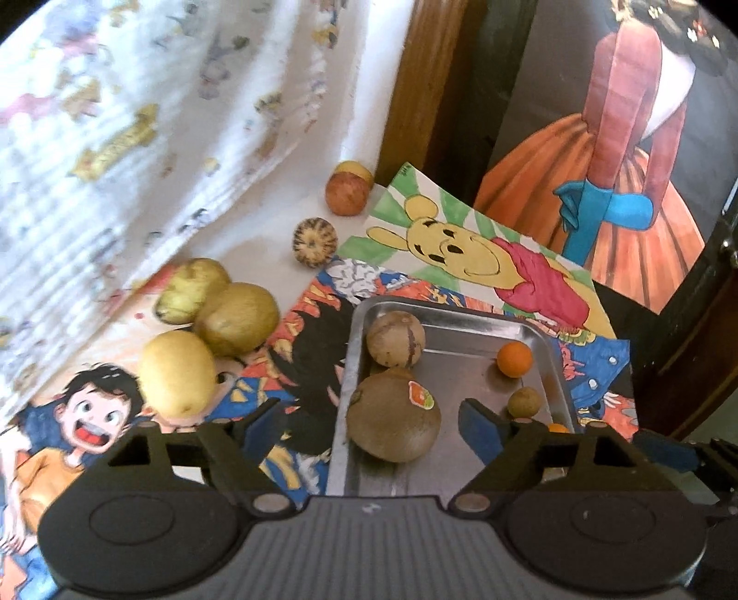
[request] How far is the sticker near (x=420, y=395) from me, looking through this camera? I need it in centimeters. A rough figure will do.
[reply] 20 centimeters.
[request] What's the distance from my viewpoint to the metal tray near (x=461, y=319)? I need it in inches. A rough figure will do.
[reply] 13 inches.
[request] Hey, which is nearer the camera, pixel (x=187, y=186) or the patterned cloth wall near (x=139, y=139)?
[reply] The patterned cloth wall near (x=139, y=139).
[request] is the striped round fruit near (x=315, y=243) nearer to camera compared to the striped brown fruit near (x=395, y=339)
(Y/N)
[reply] N.
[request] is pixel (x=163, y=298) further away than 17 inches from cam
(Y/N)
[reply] N.
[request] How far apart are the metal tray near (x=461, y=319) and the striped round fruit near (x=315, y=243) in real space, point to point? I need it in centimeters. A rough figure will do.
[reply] 16 centimeters.
